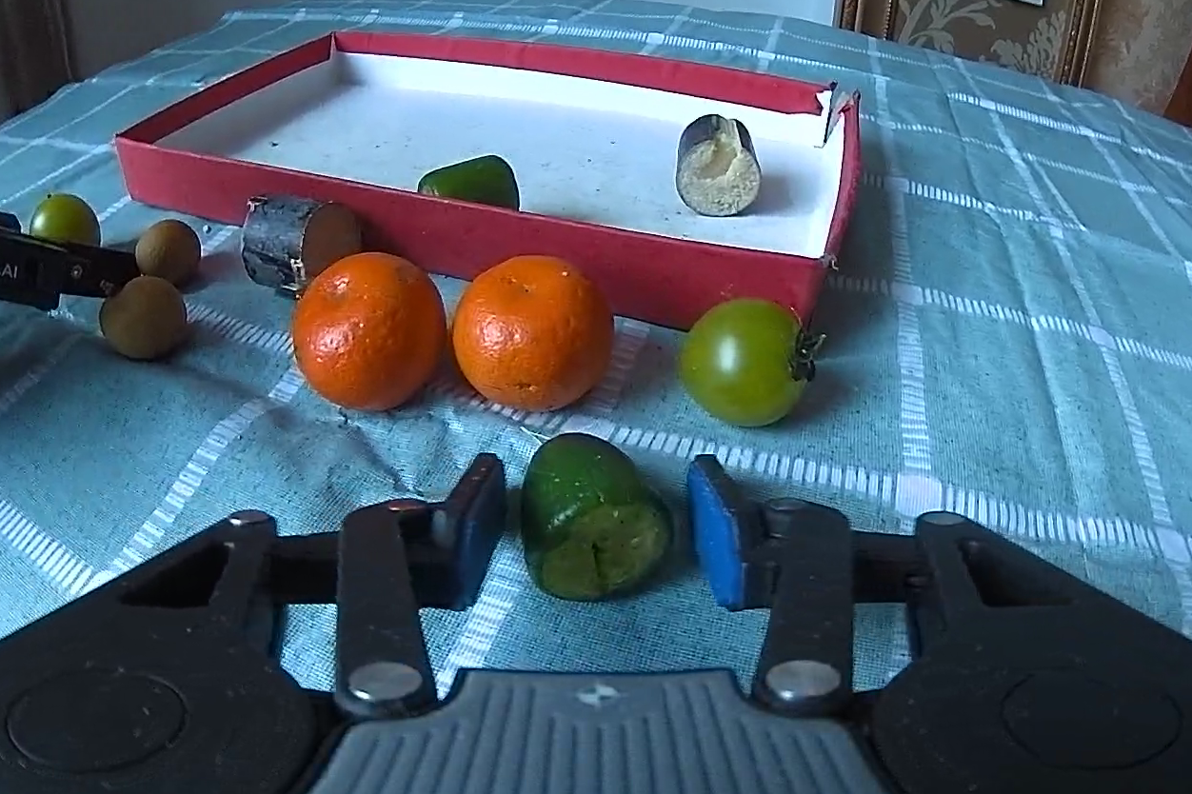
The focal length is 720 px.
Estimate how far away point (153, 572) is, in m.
0.07
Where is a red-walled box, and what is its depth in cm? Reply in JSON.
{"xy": [351, 115], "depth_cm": 37.8}
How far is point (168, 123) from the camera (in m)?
0.31
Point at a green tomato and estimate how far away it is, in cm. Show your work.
Pixel: (747, 360)
Opposite edges: (693, 326), (802, 394)
Apparent size = sqrt((802 - 693)^2 + (394 - 326)^2) = 128 px
Physical size ≈ 3.4 cm
Distance from the camera = focal length * physical size / apparent size = 720 * 3.4 / 128 = 19.1 cm
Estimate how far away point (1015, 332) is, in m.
0.23
